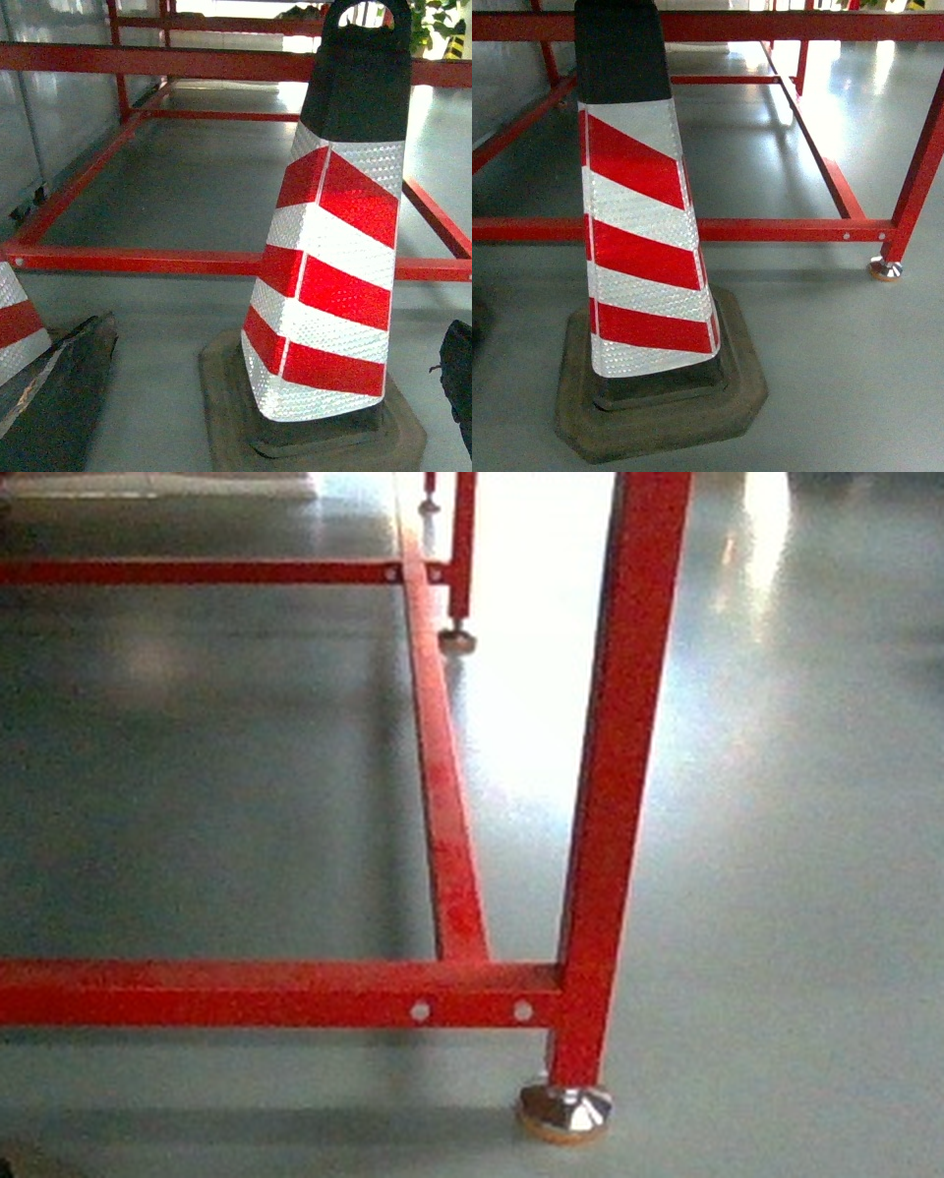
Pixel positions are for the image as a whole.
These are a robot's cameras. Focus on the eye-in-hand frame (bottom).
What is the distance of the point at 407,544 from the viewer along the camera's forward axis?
2197 millimetres

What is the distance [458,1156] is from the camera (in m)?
0.926

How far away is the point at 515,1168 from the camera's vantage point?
917 mm

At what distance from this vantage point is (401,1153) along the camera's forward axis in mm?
921

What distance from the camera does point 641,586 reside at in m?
0.748
